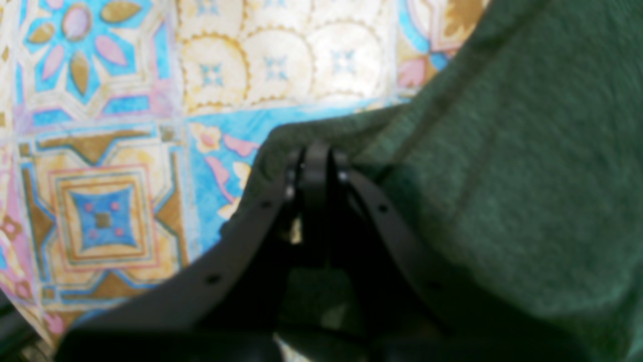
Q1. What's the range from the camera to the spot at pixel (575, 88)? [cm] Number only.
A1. 11.2

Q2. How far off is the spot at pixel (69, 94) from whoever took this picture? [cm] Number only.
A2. 13.9

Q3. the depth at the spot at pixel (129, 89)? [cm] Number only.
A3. 13.7

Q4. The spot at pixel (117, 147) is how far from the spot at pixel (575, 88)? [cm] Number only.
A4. 21.4

